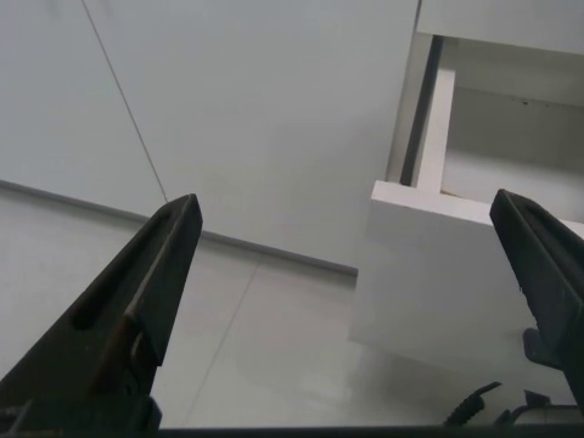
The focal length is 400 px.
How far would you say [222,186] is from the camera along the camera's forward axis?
591 millimetres

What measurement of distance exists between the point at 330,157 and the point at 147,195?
350 millimetres

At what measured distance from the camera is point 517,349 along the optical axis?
0.996 ft

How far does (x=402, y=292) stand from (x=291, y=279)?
46.8 cm

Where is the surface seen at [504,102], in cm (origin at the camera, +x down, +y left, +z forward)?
(-17.0, -31.0, 55.4)

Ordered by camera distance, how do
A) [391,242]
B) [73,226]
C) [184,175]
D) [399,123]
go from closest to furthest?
[391,242]
[399,123]
[184,175]
[73,226]

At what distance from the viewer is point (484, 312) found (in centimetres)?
28.2

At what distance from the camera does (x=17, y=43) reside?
0.524 meters

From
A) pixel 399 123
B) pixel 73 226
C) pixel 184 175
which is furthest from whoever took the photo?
pixel 73 226

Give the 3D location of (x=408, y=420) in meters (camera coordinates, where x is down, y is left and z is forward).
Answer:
(0.313, -0.181, 0.594)

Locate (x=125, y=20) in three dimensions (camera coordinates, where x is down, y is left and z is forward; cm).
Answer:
(-21.7, 18.0, 44.1)

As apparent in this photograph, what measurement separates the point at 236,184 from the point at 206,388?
33.5 cm

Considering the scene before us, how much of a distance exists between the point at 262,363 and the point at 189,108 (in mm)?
417

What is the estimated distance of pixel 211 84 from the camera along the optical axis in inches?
18.30

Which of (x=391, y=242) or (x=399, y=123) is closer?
(x=391, y=242)

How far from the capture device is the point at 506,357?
31.7 centimetres

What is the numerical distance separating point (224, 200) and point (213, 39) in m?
0.250

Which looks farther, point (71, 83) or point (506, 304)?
point (71, 83)

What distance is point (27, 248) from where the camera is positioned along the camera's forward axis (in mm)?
821

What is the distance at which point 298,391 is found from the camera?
2.058 ft

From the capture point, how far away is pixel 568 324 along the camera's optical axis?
0.084 m

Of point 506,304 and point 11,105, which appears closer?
point 506,304

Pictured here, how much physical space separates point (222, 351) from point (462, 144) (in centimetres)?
50.2
